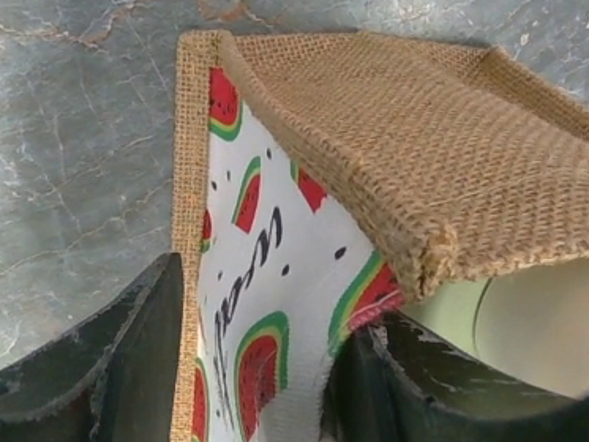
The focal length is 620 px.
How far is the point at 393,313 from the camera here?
0.11 meters

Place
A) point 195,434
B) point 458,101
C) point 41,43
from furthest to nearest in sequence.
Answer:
point 195,434, point 41,43, point 458,101

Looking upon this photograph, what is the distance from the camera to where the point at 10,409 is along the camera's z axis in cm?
6.4

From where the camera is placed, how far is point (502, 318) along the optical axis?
13.4cm

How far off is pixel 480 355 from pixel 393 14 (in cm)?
15.0

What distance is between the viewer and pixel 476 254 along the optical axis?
10.2 centimetres

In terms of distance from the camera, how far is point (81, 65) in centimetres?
20.3

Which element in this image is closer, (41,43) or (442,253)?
(442,253)

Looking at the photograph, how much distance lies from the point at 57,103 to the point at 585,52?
232 mm

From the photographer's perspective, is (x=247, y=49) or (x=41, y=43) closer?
(x=41, y=43)

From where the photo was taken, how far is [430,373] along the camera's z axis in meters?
0.08

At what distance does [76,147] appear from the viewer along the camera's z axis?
0.703ft

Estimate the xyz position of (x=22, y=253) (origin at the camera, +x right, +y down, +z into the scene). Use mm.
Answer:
(-101, 12, 225)

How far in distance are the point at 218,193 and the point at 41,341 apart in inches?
3.75

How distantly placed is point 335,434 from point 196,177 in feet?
0.45

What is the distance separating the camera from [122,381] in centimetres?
8.1

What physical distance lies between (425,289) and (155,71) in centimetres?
14.8

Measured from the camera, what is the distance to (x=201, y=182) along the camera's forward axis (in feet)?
0.77

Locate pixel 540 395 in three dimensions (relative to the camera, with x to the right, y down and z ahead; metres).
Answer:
(0.028, 0.020, 0.072)

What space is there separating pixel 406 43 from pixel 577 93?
10.4 cm

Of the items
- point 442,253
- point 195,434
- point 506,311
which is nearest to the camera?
point 442,253

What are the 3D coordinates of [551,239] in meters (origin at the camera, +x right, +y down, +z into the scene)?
(0.043, 0.003, 0.106)

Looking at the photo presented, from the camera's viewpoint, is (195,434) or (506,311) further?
(195,434)
